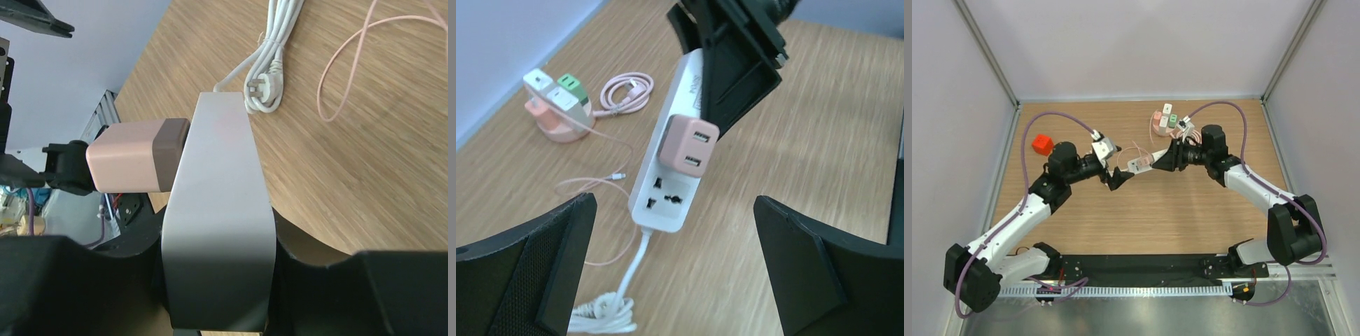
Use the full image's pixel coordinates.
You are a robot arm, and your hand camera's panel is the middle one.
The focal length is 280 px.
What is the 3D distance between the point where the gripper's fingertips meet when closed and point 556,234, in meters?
0.063

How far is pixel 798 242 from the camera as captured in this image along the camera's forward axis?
3.83 inches

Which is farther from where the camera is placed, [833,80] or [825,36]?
[825,36]

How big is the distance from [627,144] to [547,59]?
0.321 m

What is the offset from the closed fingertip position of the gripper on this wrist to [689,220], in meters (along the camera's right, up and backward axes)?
(0.016, -0.056, -0.250)

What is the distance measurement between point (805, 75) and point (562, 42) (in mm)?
545

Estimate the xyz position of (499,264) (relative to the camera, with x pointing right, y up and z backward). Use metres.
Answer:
(-0.047, -0.025, -0.071)

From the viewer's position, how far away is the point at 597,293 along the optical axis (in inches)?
14.07

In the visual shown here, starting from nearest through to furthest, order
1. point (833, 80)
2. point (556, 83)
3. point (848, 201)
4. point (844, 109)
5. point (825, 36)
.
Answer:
1. point (848, 201)
2. point (556, 83)
3. point (844, 109)
4. point (833, 80)
5. point (825, 36)

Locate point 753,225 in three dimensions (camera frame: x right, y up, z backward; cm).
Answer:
(10.3, -7.9, -38.9)

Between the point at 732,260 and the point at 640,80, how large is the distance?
375 millimetres

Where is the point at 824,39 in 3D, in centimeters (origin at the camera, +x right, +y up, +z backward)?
(30.8, 28.1, -58.5)

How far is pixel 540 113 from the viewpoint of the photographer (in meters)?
0.433

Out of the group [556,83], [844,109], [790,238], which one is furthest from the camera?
[844,109]

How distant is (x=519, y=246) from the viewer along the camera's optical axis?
81 millimetres

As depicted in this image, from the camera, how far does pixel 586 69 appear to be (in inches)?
23.04

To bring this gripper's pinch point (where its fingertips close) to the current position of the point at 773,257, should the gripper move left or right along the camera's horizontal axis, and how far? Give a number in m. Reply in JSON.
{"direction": "right", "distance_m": 0.045}

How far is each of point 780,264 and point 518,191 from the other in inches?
17.70

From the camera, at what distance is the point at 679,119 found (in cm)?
19.9

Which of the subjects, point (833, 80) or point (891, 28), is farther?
point (891, 28)

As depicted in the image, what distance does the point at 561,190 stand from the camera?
1.443 ft

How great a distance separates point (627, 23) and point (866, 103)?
547mm

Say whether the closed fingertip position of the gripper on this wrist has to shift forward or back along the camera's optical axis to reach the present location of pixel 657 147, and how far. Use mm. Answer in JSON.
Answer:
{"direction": "forward", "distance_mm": 77}

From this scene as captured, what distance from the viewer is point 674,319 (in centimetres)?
33.6

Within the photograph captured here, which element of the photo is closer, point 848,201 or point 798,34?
point 848,201

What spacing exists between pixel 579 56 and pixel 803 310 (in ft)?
2.161

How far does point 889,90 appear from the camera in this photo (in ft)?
1.634
